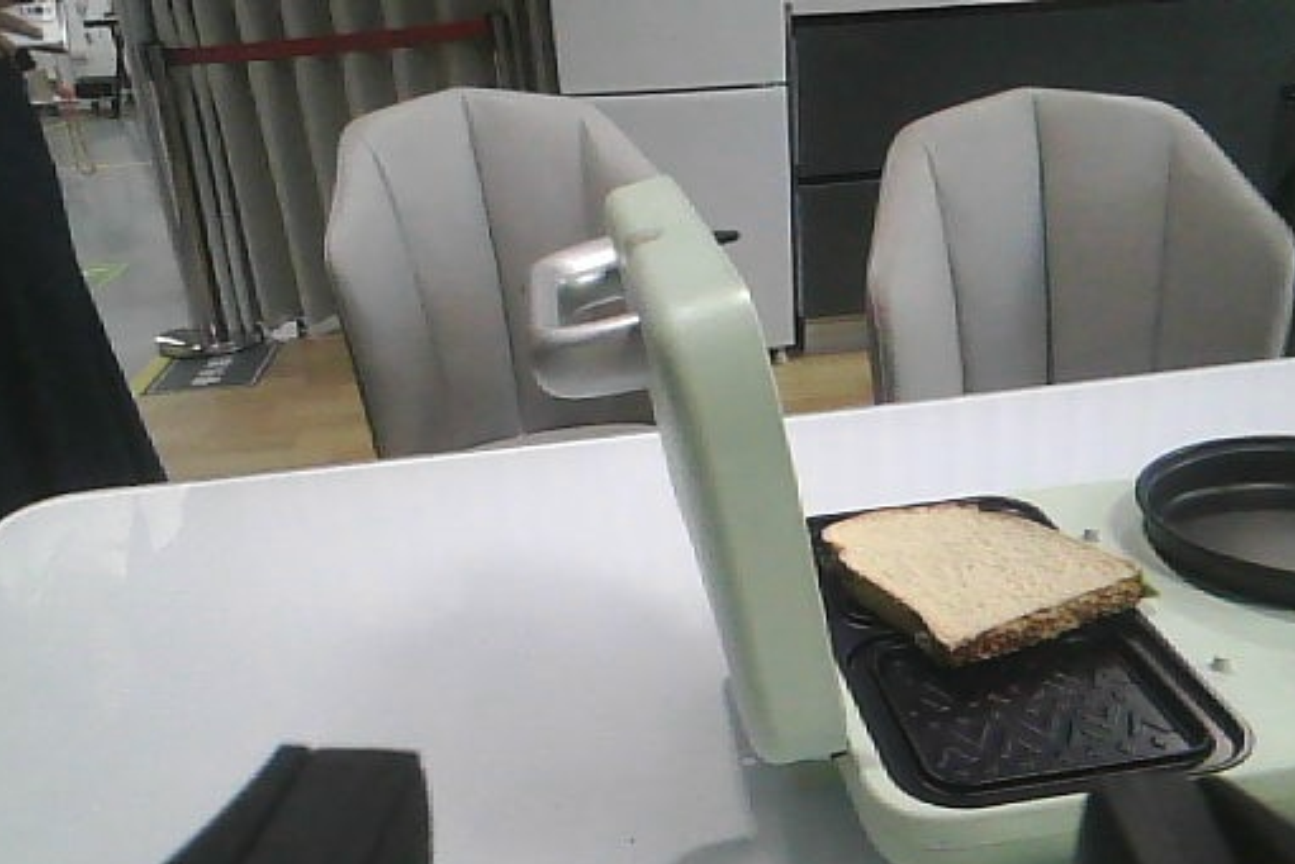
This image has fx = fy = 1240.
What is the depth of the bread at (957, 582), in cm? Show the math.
Actual span ≈ 12.3 cm
Endpoints: (851, 594), (1131, 563)
Span in pixels = √((1131 − 851)² + (594 − 563)²) = 282 px
Depth = focal length × actual span / span in pixels = 1240 × 12.3 / 282 = 54.1 cm
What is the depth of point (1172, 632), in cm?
52.5
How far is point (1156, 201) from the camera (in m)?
1.399
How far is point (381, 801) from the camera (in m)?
0.094
